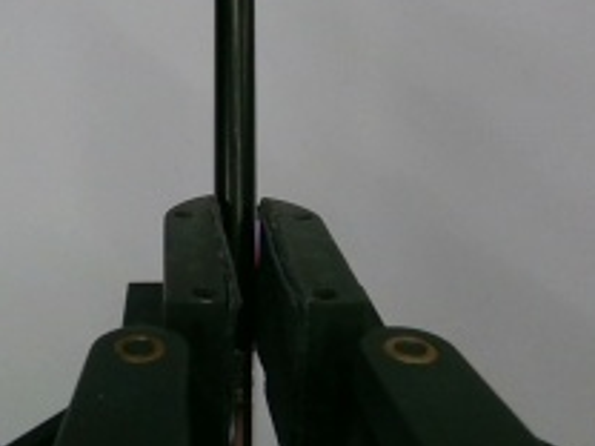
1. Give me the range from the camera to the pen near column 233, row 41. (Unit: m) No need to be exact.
roughly 0.09 m
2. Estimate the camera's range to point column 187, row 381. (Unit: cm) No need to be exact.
roughly 7 cm
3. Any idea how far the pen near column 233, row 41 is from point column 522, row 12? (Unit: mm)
roughly 150 mm
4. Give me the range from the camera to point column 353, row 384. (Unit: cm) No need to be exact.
roughly 8 cm
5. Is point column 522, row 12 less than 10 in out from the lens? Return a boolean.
true
